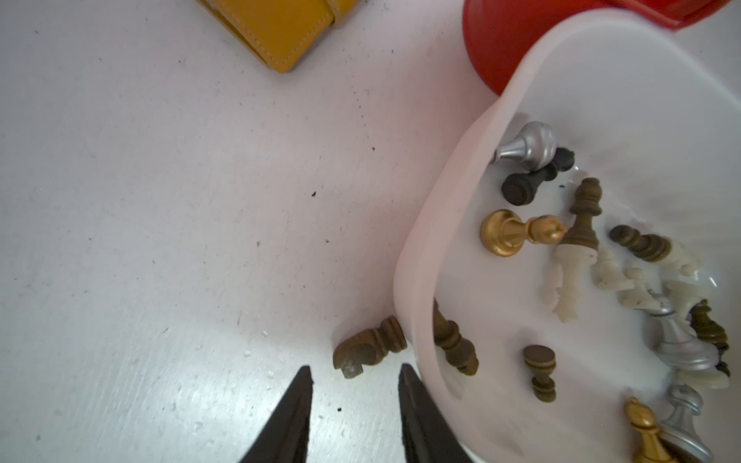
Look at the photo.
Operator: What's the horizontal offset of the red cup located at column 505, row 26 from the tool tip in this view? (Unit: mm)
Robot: right: 74 millimetres
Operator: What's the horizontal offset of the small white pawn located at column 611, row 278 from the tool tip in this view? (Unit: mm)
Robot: right: 157 millimetres
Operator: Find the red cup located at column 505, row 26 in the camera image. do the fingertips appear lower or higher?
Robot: lower
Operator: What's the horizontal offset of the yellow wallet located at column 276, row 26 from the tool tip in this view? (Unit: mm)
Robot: left: 42 millimetres
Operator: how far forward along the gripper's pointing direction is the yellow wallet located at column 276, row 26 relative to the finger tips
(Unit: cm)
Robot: 9.6 centimetres
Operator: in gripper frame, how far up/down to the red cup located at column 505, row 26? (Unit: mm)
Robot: up: 116 millimetres
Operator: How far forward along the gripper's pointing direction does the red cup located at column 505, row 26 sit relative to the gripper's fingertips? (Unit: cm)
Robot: 9.8 centimetres
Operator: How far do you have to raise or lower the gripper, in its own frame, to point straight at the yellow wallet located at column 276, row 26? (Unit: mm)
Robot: up: 115 millimetres
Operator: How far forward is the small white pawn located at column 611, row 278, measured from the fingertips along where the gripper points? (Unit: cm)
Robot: 7.1 centimetres
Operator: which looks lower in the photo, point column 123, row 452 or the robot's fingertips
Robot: point column 123, row 452
